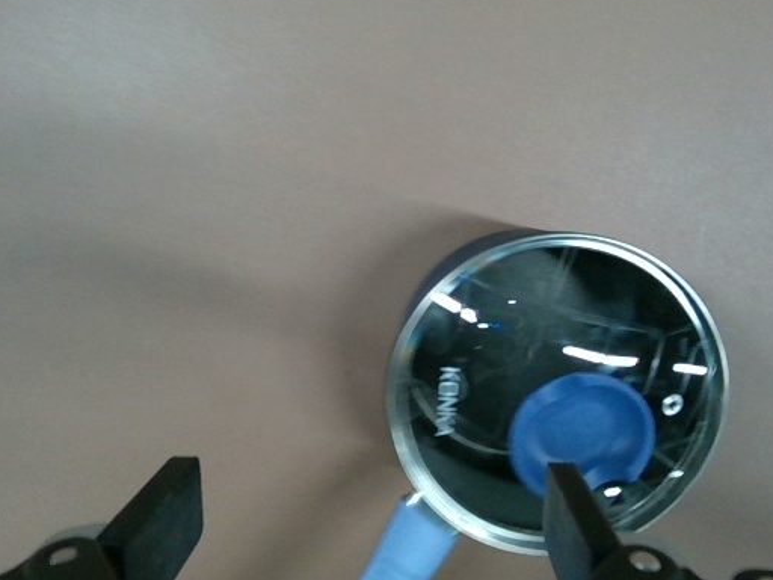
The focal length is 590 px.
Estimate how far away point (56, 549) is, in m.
0.104
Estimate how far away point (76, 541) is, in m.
0.108
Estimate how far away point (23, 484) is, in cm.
39.2
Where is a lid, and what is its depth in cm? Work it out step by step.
Location: (551, 346)
Opposite edges: (388, 392), (725, 392)
Apparent span = 725 - 388 = 337 px
True span ~ 16.9 cm
Depth = focal length * true span / apparent span = 590 * 16.9 / 337 = 29.6 cm
